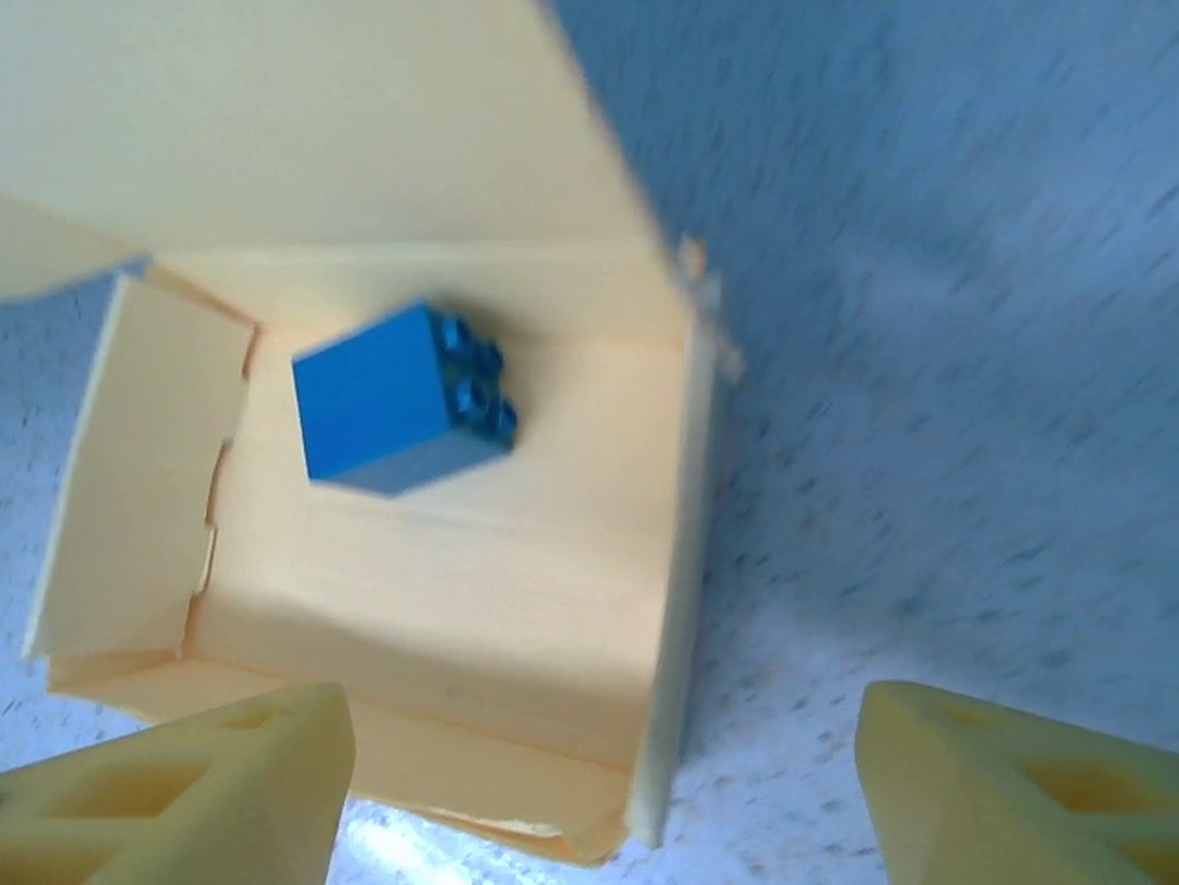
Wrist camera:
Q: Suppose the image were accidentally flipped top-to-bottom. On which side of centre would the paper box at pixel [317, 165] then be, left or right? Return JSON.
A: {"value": "left"}
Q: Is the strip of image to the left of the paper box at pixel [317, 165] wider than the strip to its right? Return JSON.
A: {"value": "no"}
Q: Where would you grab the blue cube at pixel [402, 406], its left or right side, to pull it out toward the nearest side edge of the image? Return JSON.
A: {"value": "left"}
